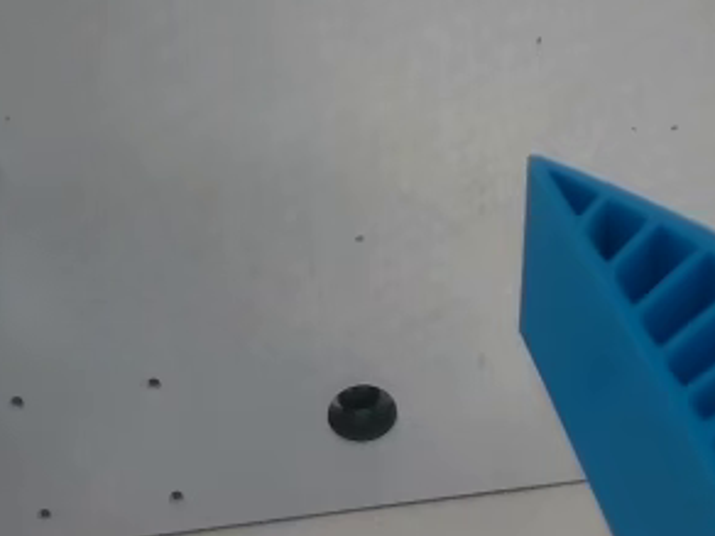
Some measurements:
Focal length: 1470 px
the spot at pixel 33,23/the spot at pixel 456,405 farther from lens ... the spot at pixel 456,405
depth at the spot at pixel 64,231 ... 14.1 in
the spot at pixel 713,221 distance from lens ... 14.7 in
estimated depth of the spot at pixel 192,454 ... 15.5 in
